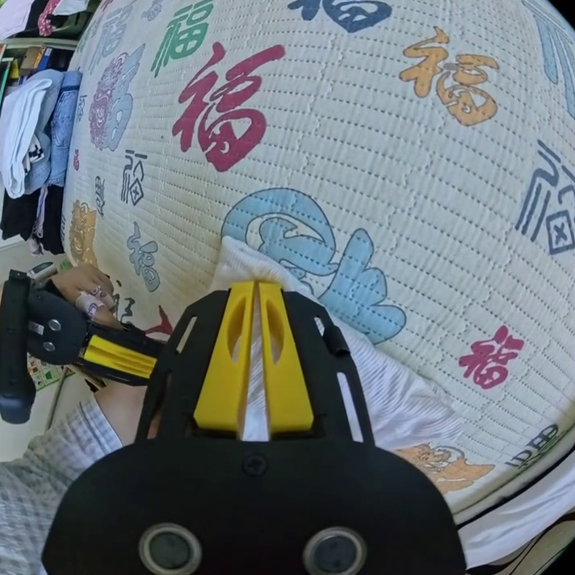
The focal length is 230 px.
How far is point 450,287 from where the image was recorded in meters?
0.116

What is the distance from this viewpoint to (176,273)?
0.697 feet

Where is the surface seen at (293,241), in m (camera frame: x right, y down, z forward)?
(0.004, -0.030, 0.150)

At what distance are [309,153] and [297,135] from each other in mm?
15

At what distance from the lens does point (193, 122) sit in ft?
0.497

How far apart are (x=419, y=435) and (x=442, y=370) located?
60 millimetres

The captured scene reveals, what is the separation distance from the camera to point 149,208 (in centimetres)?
20.4

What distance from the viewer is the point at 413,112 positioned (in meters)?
0.094

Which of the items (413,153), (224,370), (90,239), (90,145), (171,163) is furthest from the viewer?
(90,239)

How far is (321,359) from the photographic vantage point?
0.079 m

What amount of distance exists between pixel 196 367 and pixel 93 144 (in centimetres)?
41.1

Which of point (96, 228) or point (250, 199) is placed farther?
point (96, 228)

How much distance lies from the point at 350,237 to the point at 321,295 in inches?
1.73

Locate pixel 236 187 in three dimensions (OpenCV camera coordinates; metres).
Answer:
(-0.037, -0.074, 0.155)

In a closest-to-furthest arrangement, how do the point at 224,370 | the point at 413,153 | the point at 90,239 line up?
the point at 224,370, the point at 413,153, the point at 90,239

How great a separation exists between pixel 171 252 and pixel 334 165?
0.562 feet

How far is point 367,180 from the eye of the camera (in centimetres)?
11.9

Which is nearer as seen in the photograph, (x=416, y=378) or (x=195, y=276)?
(x=416, y=378)

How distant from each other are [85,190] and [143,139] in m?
0.231

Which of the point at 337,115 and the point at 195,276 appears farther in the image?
the point at 195,276

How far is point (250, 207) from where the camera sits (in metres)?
0.155

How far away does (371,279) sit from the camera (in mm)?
136

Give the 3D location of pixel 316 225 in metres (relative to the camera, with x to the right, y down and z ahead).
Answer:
(0.019, -0.039, 0.140)
